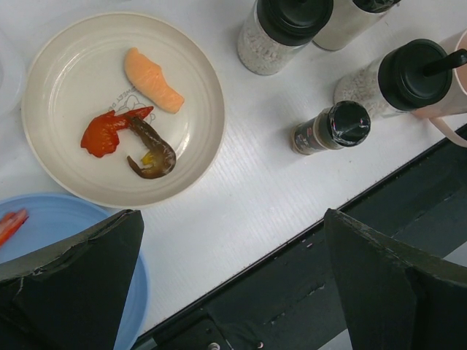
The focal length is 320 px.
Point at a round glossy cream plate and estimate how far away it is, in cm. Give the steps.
Location: (53, 109)
Endpoints: (32, 150), (214, 70)
Apparent size = sqrt((214 - 32)^2 + (150 - 70)^2) = 199 px
Actual size: about 19.8 cm
Depth = focal length * actual size / apparent size = 320 * 19.8 / 199 = 31.8 cm
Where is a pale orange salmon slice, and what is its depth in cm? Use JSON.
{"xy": [152, 81], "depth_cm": 33.1}
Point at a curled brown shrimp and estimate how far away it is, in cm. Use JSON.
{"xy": [150, 149], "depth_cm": 33.5}
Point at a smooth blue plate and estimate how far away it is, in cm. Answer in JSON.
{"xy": [74, 219], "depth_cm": 32.6}
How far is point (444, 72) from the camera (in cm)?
28.6
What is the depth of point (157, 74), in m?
0.334
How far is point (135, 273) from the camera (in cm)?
33.6
